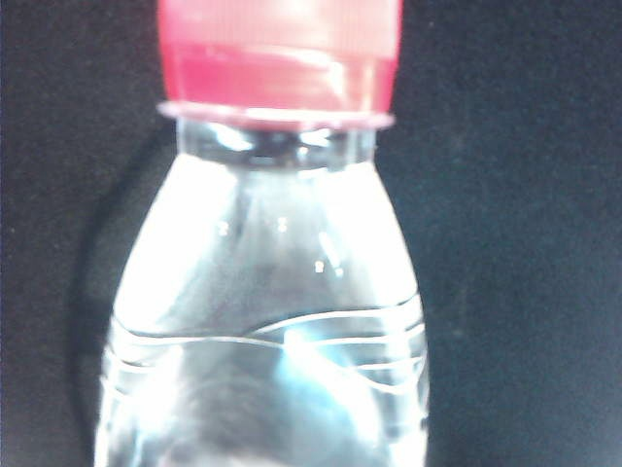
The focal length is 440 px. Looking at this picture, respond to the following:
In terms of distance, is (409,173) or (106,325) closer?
(409,173)

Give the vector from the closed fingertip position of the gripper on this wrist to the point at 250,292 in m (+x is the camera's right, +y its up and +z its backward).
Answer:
(-0.008, 0.022, -0.016)

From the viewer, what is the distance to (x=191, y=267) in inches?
4.45

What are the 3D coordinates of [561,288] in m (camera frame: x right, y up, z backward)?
(0.057, -0.013, -0.103)

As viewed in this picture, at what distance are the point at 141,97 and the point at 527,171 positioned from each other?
8.7 cm

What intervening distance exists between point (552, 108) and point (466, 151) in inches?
0.71

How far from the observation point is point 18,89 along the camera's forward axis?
104 mm

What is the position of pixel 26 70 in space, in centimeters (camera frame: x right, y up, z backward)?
(-6.7, 3.7, -10.2)

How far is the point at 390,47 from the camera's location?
0.301 feet

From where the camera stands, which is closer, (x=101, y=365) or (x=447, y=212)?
(x=447, y=212)

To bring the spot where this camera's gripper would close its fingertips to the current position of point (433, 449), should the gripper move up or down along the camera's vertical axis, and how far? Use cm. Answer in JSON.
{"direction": "down", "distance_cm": 2.3}

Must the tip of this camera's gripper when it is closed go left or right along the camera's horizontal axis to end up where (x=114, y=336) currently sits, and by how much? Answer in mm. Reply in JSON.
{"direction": "left", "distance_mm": 46}

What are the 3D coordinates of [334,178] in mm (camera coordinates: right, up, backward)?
(4, 13, -104)

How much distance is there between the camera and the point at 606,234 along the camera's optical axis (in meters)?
0.10

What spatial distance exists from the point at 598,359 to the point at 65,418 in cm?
15.2

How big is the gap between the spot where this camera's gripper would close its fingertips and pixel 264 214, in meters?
0.04

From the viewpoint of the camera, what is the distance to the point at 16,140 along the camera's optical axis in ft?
0.36

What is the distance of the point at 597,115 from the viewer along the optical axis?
89 millimetres

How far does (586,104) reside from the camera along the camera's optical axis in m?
0.09

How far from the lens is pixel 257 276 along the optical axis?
11.1 cm

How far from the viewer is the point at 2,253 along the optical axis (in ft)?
0.40

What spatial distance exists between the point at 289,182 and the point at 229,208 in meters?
0.02

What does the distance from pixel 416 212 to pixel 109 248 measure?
0.08 metres

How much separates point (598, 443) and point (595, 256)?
0.05 m
